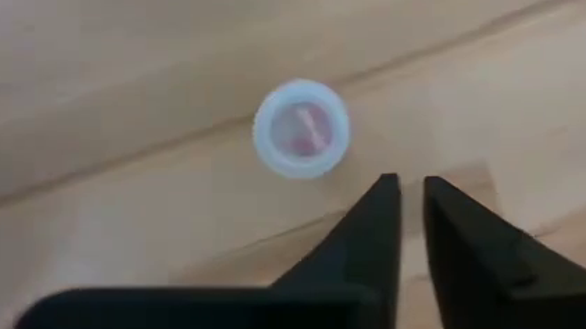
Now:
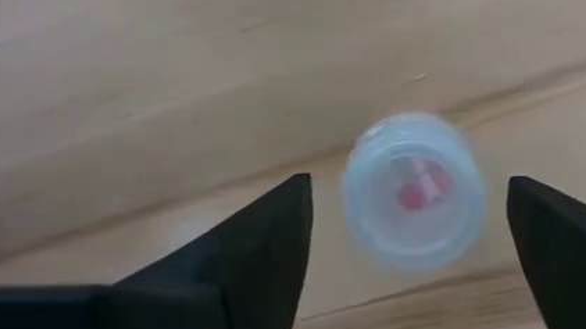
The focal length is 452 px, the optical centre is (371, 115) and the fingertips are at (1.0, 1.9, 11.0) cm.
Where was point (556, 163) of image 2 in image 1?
[410, 121]
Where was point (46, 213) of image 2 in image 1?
out of view
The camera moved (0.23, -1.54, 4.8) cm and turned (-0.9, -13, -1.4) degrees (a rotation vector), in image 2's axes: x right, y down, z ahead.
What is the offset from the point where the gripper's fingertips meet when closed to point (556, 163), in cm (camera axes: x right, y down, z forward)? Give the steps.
In image 1: (410, 121)
Lens distortion: small
With the camera's turn undone = (410, 121) rotated by (0.9, 13, 1.4) degrees = (517, 116)
Disparity in y = 116 − 163 = -47 px
Pixels from centre = 116 − 115 = 1 px
Depth = (focal length × move down − pixels from centre × move ahead) ÷ disparity = (452 × (-1.54) − 1 × 4.8) ÷ (-47) = (-696.08 − 4.8) ÷ (-47) = -700.88 ÷ (-47) = 14.9 cm
Right of the camera = (x − centre x) × depth ÷ focal length = (556 − 371) × 14.9 ÷ 452 = 6.1 cm
Down from the camera = (y − centre y) × depth ÷ focal length = (163 − 115) × 14.9 ÷ 452 = 1.6 cm
From the fingertips = (right, down, depth) − fingertips = (6.1, 1.6, 14.9) − (1.0, 1.9, 11.0) = (5.1, -0.3, 3.9) cm
Between the fingers? no
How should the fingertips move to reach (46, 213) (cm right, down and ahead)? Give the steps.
In image 1: out of view, so can't triangulate
Estimated depth ≈ 17.0 cm
Right of the camera ≈ -12.4 cm
Down from the camera ≈ 3.7 cm
From the fingertips = (right, down, depth) − fingertips = (-12.4, 3.7, 17.0) − (1.0, 1.9, 11.0) = (-13.4, 1.8, 6.0) cm
Between the fingers? no
